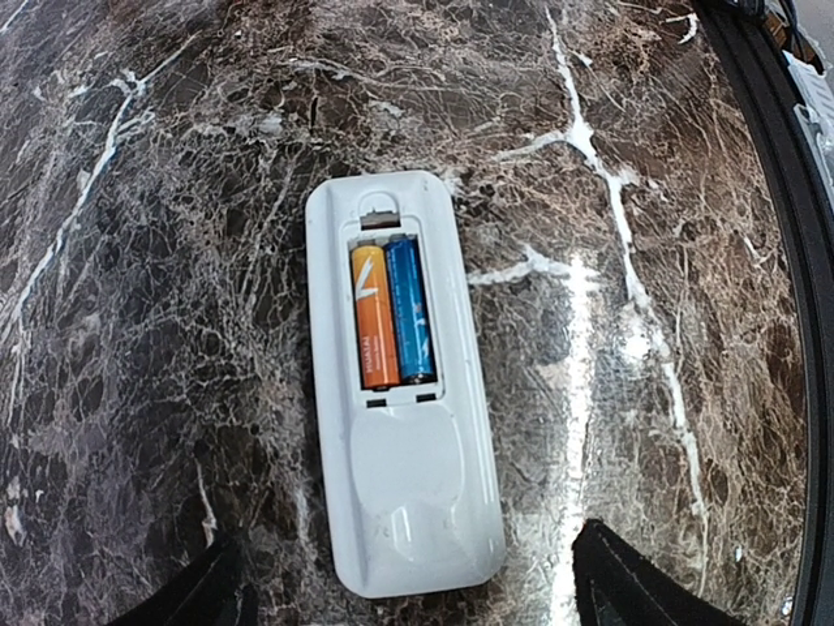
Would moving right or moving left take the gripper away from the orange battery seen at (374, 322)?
right
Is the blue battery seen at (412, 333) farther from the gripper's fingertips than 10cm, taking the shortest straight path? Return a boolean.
false
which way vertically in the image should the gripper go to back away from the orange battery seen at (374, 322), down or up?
down
